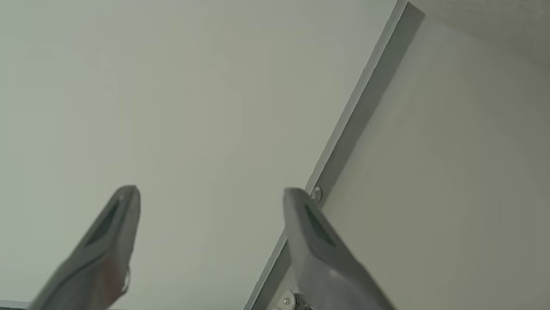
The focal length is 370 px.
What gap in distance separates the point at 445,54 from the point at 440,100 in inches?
3.14

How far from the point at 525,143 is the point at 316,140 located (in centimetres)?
33.2

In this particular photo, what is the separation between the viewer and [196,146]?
0.685 meters

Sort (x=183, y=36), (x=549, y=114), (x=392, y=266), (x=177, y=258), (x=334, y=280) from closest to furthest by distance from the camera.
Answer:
(x=334, y=280)
(x=549, y=114)
(x=183, y=36)
(x=392, y=266)
(x=177, y=258)

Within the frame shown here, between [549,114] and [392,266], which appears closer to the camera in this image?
[549,114]

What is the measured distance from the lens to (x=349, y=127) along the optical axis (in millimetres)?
854

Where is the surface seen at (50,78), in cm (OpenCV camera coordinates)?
(-36.5, -12.8, 53.9)

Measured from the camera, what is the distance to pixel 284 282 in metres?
0.945

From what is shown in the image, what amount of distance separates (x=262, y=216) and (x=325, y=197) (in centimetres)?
15.7

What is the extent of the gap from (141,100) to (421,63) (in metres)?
0.501

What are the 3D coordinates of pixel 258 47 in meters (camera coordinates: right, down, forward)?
(-0.029, -0.183, 0.635)

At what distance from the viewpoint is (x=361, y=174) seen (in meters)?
0.791

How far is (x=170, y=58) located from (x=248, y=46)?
5.31 inches

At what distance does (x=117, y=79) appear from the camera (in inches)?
22.77

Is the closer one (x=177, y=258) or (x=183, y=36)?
(x=183, y=36)

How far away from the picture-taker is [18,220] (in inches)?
24.82

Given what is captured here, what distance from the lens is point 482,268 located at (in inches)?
21.29

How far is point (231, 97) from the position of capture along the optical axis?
0.661 m

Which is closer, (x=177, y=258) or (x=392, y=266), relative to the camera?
(x=392, y=266)

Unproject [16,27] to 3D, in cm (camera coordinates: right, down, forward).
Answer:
(-39.0, -19.7, 49.0)

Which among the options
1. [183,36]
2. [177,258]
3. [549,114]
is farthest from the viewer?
[177,258]

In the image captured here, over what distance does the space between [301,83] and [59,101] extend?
1.412 feet

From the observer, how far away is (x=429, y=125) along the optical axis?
0.667 metres
